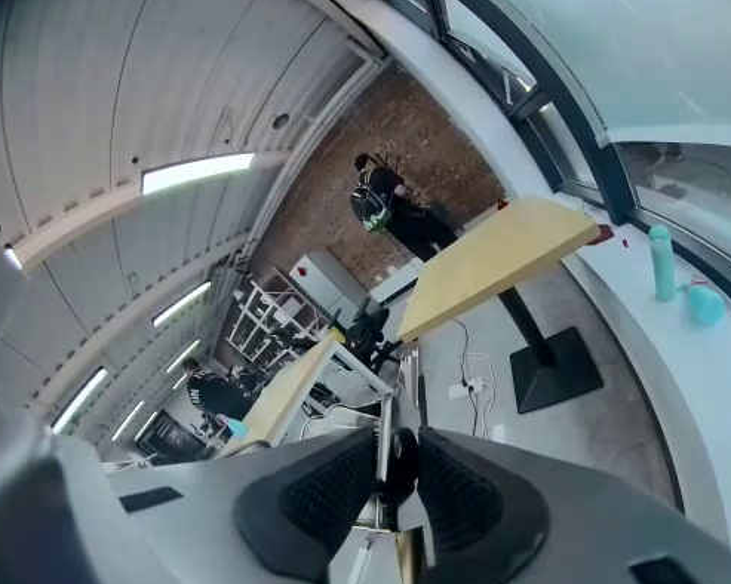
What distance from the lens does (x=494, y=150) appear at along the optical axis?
1.450m

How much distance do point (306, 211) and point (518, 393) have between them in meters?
3.768

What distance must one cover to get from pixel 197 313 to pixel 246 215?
2625 mm

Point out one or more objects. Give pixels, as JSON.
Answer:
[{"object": "teal bottle", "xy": [660, 264]}]

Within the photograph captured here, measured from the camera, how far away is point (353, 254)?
3.761 m

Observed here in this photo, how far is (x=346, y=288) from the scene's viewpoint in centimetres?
362.7

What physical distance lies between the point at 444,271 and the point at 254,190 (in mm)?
3764

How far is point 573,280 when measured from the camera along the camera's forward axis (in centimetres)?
112.0

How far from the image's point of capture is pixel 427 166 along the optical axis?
2713mm

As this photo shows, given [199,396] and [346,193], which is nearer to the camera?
[199,396]

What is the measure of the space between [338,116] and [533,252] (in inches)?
130.56

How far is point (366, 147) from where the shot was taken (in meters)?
2.866

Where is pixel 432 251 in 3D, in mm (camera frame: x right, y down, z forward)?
(717, -455, 2373)

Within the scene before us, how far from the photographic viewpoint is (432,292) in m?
0.753

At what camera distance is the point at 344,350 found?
1362 mm

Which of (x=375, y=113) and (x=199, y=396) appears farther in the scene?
(x=375, y=113)

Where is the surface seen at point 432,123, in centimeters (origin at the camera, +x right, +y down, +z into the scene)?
(76.3, -213.4, 243.0)

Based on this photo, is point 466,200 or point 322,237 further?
point 322,237
